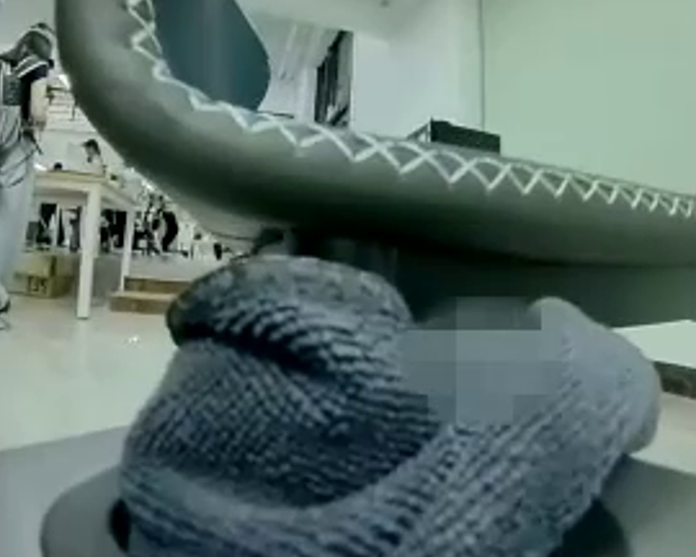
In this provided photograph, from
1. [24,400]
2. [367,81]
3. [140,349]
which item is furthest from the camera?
[367,81]

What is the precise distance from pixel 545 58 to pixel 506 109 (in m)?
0.415

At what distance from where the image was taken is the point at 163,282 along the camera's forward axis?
8.521 feet

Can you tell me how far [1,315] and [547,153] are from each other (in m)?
3.046

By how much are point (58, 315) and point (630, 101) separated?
309.7cm

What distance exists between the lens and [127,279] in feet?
8.240

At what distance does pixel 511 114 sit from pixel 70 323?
2.787m

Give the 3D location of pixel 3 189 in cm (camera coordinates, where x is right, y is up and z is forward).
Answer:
(-166.7, 37.0, 148.9)

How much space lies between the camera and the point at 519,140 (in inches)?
83.53

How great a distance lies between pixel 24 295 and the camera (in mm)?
2333

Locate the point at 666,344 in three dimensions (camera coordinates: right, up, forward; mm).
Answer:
(1095, -263, 1140)

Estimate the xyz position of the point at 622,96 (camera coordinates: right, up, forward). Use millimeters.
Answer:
(1270, 794, 1437)

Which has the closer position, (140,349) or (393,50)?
(140,349)

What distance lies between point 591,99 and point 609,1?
0.512 metres

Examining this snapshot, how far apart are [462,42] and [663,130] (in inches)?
62.08

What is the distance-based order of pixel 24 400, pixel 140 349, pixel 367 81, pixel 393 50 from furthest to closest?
pixel 367 81 > pixel 393 50 > pixel 140 349 > pixel 24 400

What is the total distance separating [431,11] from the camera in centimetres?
259.6

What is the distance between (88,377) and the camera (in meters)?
1.085

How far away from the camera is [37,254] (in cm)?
234.5

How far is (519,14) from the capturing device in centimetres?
199.5

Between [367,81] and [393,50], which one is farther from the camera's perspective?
[367,81]

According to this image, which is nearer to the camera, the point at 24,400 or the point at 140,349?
the point at 24,400

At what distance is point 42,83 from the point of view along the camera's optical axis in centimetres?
155.8
